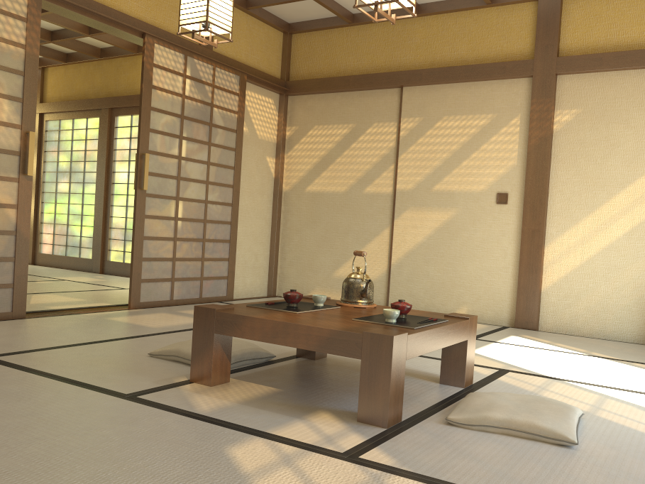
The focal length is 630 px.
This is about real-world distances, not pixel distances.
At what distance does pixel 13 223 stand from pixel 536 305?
4.18 metres

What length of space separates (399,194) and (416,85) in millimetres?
1066

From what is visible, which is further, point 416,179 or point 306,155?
point 306,155

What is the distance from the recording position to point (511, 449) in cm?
220

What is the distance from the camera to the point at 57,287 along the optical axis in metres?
6.46

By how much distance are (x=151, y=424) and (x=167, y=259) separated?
135 inches

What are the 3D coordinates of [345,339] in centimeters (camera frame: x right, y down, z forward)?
(9, 38, 244)

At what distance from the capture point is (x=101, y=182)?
334 inches

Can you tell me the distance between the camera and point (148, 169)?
528 cm

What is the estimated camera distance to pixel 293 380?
3028 millimetres

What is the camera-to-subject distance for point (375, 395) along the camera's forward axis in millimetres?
2369

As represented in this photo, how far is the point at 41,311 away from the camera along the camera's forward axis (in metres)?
4.74

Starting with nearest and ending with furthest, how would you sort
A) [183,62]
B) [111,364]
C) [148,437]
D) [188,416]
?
[148,437] → [188,416] → [111,364] → [183,62]

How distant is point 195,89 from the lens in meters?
5.69

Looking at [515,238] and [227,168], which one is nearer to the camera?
[515,238]

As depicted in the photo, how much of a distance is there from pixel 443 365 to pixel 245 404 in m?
1.10

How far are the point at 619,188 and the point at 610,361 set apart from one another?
173 cm

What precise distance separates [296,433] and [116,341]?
6.21 feet

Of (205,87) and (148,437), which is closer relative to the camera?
(148,437)

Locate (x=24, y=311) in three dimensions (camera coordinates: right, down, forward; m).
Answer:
(-2.08, 0.48, 4.37)

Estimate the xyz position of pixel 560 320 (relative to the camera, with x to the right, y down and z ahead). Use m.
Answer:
(2.06, 0.68, 5.42)

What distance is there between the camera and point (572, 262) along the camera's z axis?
5382 millimetres

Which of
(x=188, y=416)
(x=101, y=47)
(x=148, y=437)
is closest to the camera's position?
(x=148, y=437)
